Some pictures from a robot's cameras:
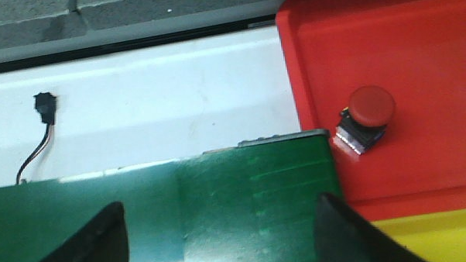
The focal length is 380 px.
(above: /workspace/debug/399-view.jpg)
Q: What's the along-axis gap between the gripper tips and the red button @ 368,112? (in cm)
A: approximately 21cm
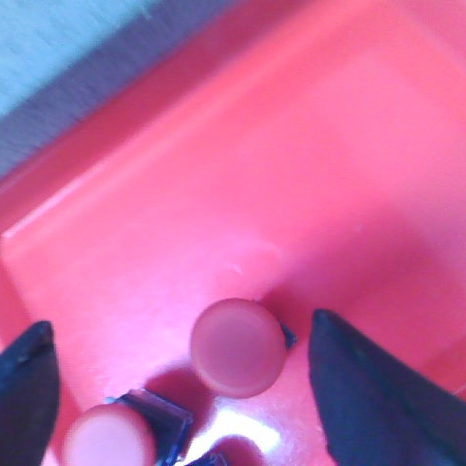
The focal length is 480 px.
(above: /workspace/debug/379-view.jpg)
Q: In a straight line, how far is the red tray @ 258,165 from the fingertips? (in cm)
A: approximately 18cm
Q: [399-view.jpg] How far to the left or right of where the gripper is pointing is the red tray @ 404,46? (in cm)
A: right: 20cm
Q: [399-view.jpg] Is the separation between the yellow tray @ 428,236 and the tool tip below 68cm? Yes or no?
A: yes
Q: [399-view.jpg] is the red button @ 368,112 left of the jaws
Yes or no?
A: no
